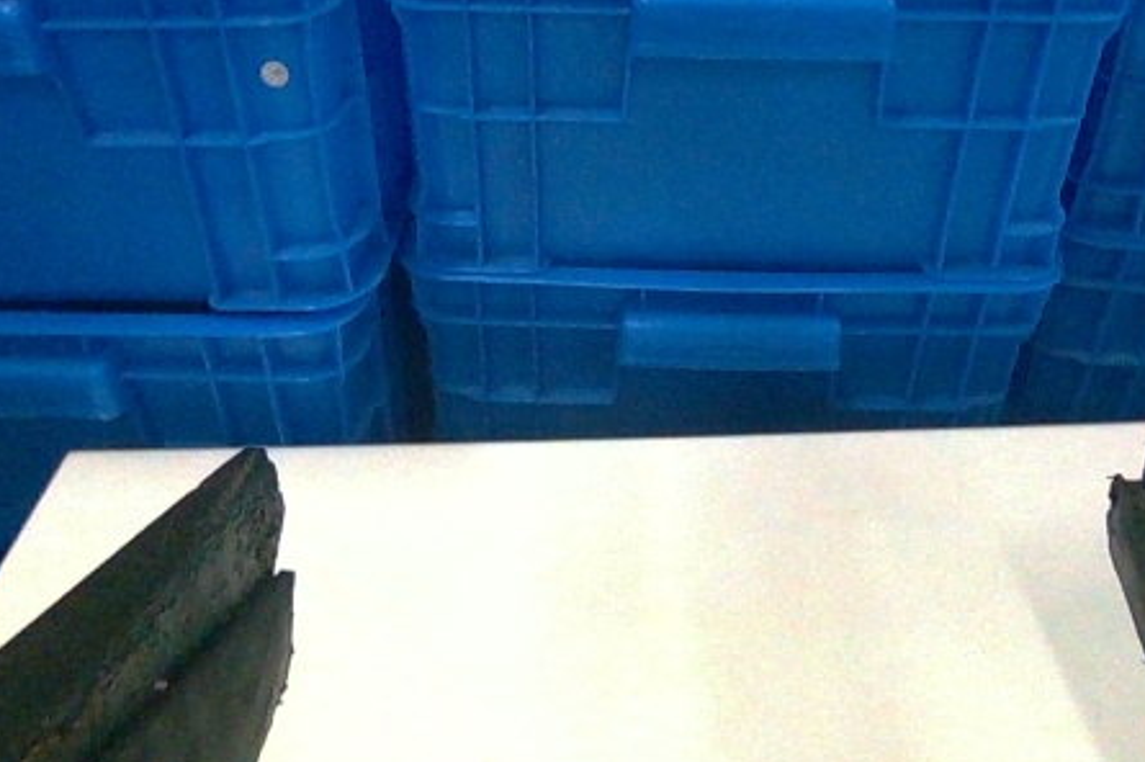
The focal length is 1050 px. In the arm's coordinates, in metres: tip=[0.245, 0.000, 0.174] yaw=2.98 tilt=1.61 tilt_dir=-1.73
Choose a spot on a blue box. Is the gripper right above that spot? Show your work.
Blue box: pixel (755, 91)
Spot straight below the gripper: below the picture
Offset right in the picture ≈ 0.049 m
Offset up in the picture ≈ 0.331 m
Picture right, in the arm's axes = (cos(yaw), sin(yaw)) = (cos(2.98), sin(2.98)) = (-0.987, 0.161)
Picture up, in the arm's axes = (-sin(yaw), cos(yaw)) = (-0.161, -0.987)
Move = offset right × picture right + offset up × picture up = 0.049 × (-0.987, 0.161) + 0.331 × (-0.161, -0.987) = (-0.102, -0.319) m
Target = tip + move = (0.245, 0.000) + (-0.102, -0.319) = (0.143, -0.319) m
Length of the move = √((-0.102)² + (-0.319)²) = 0.335 m
Lined up (within 0.02 m)? 0.335 ≥ 0.02, so no
